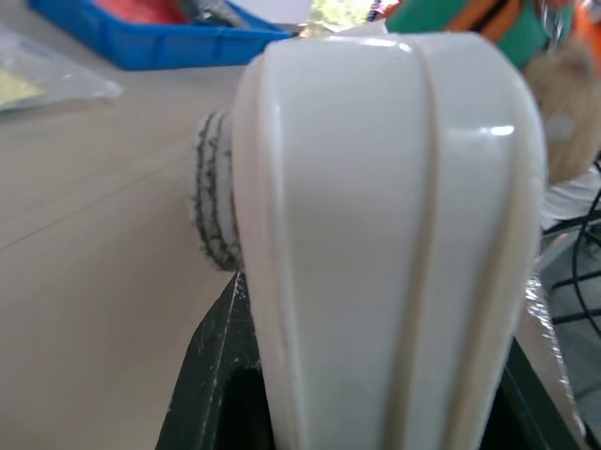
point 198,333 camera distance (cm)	6.8
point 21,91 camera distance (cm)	33.1
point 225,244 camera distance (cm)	6.1
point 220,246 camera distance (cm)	6.1
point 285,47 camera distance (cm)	6.0
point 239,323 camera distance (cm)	6.7
